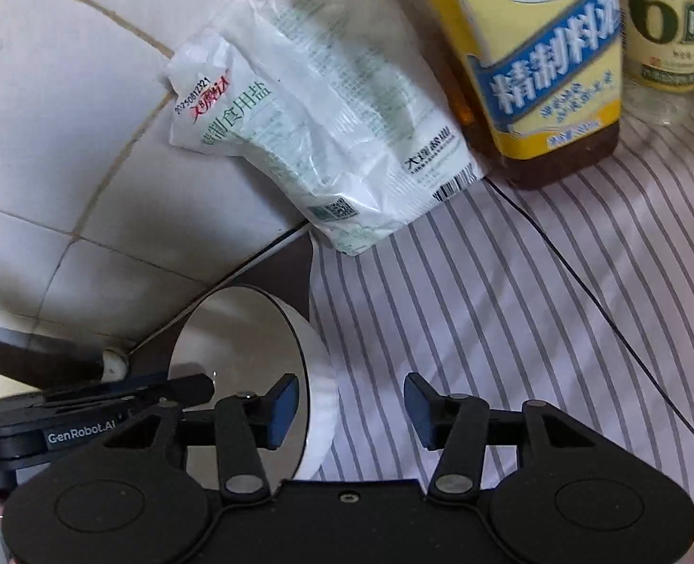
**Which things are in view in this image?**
In view are a black gripper, a white bowl, a plastic packet with green print, a bottle with a yellow and blue label, part of another container, a striped cloth and a tiled wall.

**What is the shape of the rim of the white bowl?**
Round

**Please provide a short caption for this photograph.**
A black gripper reaches toward kitchen items beside a tiled wall.

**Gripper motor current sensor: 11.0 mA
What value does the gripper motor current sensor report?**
The gripper motor current sensor reports 11.0 mA.

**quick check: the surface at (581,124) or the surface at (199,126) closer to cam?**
Comparing the surface at (581,124) with the surface at (199,126), the nearer to the camera is the surface at (581,124).

